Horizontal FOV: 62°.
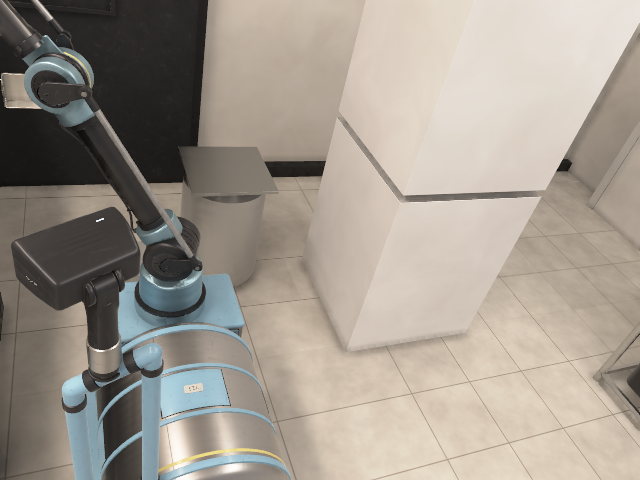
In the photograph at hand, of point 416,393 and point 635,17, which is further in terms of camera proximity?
point 416,393

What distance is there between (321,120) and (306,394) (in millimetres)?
1748

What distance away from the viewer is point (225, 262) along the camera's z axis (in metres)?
2.388

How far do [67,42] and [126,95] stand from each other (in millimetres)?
1579

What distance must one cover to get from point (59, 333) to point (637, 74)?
154.25 inches

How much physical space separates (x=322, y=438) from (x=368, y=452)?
0.180m

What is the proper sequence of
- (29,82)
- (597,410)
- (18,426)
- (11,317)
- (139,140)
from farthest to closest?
(139,140) > (597,410) > (11,317) > (18,426) > (29,82)

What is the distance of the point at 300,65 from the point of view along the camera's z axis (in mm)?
2974

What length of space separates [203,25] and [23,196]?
4.126ft

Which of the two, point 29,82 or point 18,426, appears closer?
point 29,82

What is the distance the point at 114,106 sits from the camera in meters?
2.670

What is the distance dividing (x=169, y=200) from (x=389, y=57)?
5.173 feet

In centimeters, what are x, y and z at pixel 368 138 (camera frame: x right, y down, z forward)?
(18.5, -38.8, 204.1)

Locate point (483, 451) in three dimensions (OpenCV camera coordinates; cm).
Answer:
(64.7, 83.7, 211.4)

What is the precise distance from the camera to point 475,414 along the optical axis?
2.245 metres

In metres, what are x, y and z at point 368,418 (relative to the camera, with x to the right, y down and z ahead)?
(0.193, 0.710, 2.122)

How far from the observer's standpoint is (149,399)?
2.970 feet

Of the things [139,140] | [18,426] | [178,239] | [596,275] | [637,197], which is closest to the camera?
[178,239]

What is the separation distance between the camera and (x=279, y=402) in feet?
6.872

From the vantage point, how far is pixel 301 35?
286.3cm

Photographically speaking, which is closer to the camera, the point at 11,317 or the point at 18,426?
the point at 18,426

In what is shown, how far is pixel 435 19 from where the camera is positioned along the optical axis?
63.37 inches

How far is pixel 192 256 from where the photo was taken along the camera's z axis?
1.351 m
